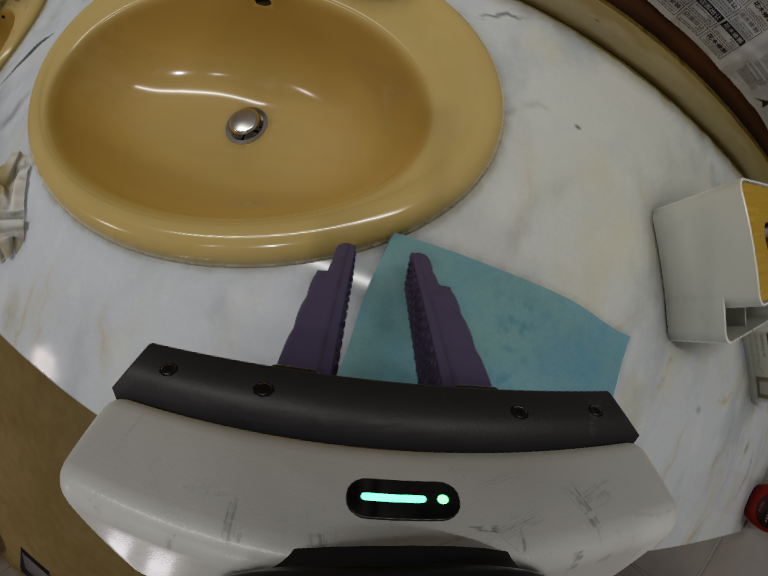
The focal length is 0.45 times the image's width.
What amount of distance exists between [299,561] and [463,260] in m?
0.228

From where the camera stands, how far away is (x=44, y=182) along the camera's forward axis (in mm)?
207

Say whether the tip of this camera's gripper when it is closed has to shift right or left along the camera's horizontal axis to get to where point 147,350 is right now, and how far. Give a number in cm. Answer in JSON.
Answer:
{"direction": "left", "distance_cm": 5.7}

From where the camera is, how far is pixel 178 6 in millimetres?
258

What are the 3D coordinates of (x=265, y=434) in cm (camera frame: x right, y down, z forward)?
(-2.3, 2.8, 6.0)

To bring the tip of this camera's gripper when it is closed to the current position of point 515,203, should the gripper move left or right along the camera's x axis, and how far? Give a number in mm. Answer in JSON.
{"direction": "right", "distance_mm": 107}

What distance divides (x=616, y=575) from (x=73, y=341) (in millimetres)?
1105

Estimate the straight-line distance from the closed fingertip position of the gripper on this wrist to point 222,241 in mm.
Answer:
110

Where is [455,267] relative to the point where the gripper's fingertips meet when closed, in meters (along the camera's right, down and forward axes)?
(0.053, -0.002, 0.038)

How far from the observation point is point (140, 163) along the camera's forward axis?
1.024 feet

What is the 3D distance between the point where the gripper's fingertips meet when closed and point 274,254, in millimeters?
74

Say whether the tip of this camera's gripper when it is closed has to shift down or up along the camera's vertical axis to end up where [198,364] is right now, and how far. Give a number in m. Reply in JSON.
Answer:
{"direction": "down", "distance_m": 0.031}

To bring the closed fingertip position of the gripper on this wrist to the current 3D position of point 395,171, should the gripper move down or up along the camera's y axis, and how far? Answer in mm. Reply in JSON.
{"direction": "up", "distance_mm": 84}

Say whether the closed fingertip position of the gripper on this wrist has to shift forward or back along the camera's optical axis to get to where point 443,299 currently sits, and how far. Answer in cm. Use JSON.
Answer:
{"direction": "back", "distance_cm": 5.9}

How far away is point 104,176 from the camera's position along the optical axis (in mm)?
255

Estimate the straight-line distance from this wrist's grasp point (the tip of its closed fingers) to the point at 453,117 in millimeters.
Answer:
140

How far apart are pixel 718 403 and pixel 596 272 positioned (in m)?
0.287

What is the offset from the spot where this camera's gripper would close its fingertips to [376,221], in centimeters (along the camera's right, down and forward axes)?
(-0.3, -3.2, 2.2)

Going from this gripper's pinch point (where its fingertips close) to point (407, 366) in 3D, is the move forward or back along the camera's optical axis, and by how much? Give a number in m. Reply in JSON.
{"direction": "forward", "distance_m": 0.030}

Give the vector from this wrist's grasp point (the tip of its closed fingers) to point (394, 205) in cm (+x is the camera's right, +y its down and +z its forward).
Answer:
(0.9, -4.3, 2.3)
